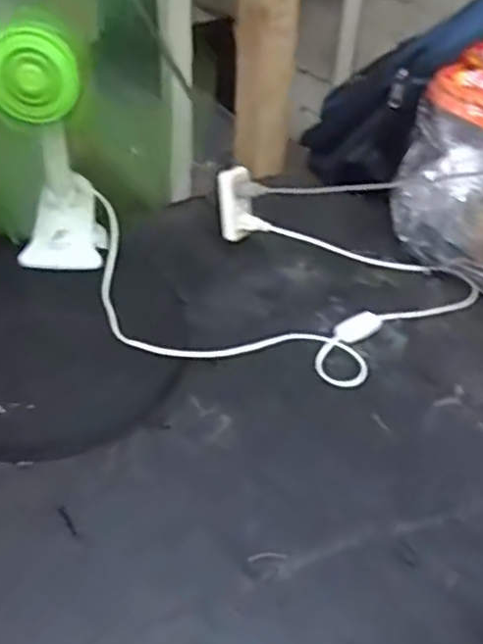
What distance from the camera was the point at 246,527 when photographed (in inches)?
22.37

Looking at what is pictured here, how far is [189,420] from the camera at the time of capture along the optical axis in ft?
2.148

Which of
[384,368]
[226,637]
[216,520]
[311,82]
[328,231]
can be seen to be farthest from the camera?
[311,82]

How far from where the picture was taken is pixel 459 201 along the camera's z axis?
735 mm

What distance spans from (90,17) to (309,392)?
79.8cm

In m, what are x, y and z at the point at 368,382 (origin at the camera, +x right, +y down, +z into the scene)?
(0.133, 0.064, 0.712)

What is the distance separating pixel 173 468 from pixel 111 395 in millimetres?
92

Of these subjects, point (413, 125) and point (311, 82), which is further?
point (311, 82)

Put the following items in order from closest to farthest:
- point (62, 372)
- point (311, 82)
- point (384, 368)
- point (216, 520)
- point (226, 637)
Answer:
point (226, 637)
point (216, 520)
point (62, 372)
point (384, 368)
point (311, 82)

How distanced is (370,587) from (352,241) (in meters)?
0.461

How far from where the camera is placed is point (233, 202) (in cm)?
81.3

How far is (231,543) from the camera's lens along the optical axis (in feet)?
1.820

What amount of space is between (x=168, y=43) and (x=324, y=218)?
1.790 feet

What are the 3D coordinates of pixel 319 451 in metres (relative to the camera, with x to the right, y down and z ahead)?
(0.074, 0.123, 0.641)

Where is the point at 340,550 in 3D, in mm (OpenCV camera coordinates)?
(81, 189, 554)

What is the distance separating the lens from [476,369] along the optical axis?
0.739 meters

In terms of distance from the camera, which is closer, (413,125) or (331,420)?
(331,420)

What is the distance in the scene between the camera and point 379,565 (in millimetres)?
543

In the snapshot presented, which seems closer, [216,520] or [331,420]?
[216,520]

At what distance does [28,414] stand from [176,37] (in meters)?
0.814

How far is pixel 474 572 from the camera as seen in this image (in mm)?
533

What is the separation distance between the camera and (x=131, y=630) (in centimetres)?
49.4

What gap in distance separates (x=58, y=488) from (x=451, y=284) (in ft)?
1.751
